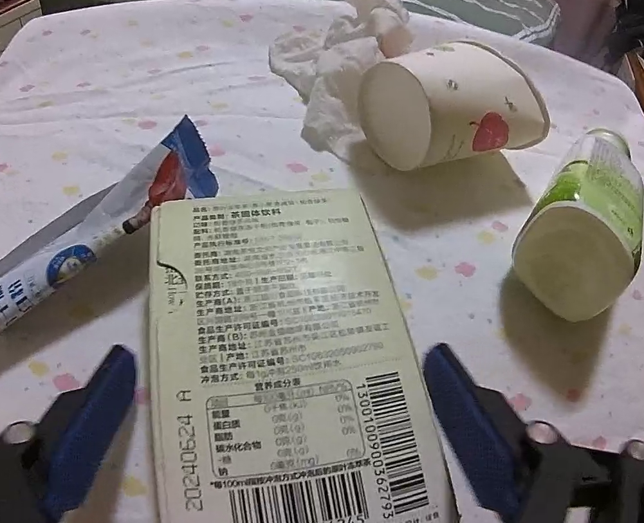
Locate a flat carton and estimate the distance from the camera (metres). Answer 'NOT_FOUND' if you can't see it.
[285, 371], 0.099 m
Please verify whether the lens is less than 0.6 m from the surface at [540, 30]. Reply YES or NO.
NO
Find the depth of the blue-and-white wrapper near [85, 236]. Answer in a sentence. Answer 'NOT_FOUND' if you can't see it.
The camera depth at the blue-and-white wrapper near [85, 236] is 0.124 m.
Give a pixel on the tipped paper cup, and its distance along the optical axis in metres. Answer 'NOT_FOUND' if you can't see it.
[446, 114], 0.156 m
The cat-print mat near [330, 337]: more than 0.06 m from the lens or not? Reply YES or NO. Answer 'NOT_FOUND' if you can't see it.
NOT_FOUND
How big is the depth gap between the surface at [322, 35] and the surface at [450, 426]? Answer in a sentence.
The extra depth of the surface at [322, 35] over the surface at [450, 426] is 0.161 m.
